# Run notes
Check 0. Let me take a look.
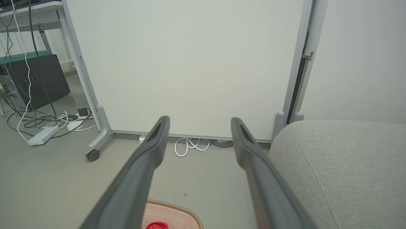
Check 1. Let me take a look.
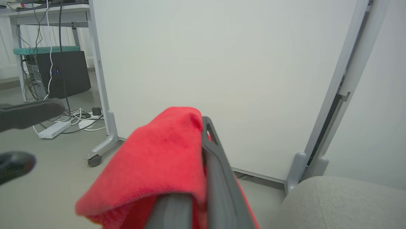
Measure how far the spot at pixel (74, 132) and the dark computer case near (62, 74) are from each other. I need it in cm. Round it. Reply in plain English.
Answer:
Best guess: 89 cm.
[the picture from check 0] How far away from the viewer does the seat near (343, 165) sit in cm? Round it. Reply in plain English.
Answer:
Estimated at 27 cm.
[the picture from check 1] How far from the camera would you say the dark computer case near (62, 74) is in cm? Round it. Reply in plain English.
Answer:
I'd say 155 cm.
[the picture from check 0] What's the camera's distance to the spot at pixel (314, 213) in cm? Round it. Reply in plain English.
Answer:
Depth: 24 cm.
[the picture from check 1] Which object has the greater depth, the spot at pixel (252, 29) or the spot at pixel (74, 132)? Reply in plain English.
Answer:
It would be the spot at pixel (74, 132).
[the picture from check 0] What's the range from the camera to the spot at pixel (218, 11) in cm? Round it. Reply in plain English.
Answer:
It's roughly 57 cm from the lens.
